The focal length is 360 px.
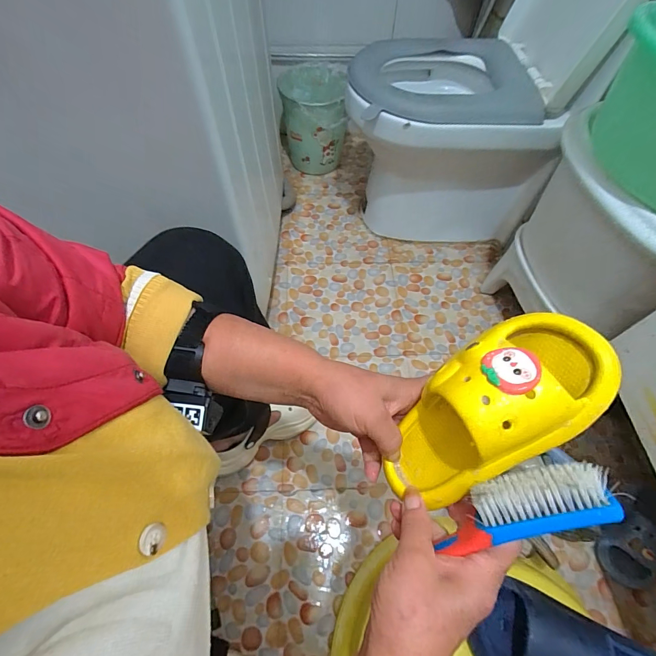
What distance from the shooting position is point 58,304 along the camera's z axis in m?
0.228

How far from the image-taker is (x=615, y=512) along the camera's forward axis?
0.713 feet

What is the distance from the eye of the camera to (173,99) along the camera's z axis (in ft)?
1.423

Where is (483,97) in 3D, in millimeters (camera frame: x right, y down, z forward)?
(325, -483, 746)

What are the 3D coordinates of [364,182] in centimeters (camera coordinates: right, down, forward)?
(12.7, -50.1, 122.9)

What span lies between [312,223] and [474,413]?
959 mm

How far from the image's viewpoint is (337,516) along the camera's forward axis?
2.286 ft

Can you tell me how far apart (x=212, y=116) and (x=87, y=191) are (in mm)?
250

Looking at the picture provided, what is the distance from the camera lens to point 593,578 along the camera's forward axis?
651 millimetres

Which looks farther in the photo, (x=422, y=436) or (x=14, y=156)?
(x=14, y=156)

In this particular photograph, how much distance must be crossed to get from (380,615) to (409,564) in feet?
0.115

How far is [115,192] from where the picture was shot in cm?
54.9

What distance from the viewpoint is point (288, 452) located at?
0.752 metres

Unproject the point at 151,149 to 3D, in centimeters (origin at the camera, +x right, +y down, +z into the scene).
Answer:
(-24.6, -24.9, 49.5)

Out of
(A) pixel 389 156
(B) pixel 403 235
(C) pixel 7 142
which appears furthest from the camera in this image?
(B) pixel 403 235

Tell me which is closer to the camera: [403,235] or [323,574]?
[323,574]

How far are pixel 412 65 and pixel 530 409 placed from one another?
100.0cm

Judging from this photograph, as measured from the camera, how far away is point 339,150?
1171 millimetres

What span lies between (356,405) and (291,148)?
3.589 feet

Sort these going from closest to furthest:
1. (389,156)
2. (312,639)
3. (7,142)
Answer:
(7,142) < (312,639) < (389,156)

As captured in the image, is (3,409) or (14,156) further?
(14,156)

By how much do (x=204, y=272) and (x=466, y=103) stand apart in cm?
68.6

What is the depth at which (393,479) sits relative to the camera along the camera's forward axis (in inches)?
12.27
